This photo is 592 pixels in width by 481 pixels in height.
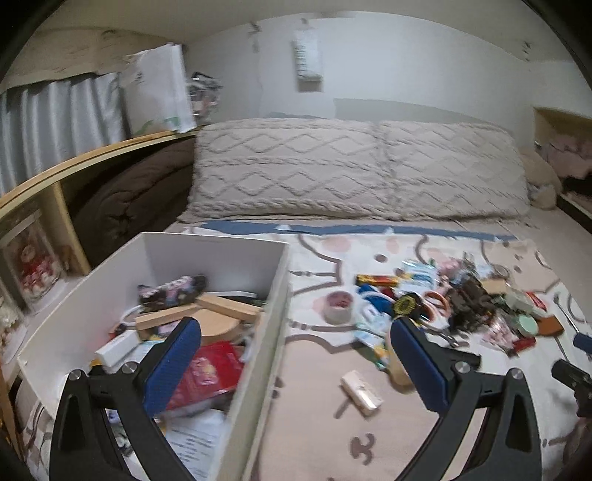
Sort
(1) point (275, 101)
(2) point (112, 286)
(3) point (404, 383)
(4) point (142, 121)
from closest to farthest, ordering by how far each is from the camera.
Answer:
1. (3) point (404, 383)
2. (2) point (112, 286)
3. (4) point (142, 121)
4. (1) point (275, 101)

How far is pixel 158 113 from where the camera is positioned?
587 mm

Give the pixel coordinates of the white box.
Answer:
[272,322]

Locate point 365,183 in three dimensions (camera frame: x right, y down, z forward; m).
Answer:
(0.215, -0.214, 0.640)

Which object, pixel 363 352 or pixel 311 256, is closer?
pixel 363 352

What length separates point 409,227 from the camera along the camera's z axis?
501 mm

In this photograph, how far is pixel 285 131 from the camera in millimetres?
667

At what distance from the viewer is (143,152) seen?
1.929 feet

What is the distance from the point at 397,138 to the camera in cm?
66.2

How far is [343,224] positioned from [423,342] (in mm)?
563

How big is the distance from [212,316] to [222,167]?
1.795 feet

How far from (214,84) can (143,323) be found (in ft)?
3.112

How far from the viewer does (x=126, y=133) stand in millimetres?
666

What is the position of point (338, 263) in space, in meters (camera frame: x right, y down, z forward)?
(0.087, 0.018, 0.433)

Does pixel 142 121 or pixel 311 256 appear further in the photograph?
pixel 142 121

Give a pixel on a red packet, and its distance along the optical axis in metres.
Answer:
(207,377), 0.164 metres

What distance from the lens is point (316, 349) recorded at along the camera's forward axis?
0.278m

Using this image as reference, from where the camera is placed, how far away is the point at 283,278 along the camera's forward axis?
0.257 metres

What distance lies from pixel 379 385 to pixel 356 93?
1196 mm

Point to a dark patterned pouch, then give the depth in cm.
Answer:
[172, 291], 29.4 cm
